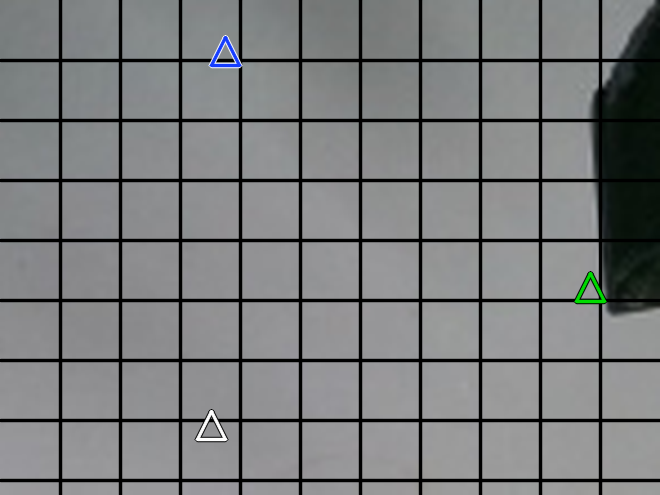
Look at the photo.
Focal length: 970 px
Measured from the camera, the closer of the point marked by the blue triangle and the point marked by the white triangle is the point marked by the blue triangle.
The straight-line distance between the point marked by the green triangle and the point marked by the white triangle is 68 millimetres.
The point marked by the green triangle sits 166 millimetres from the camera.
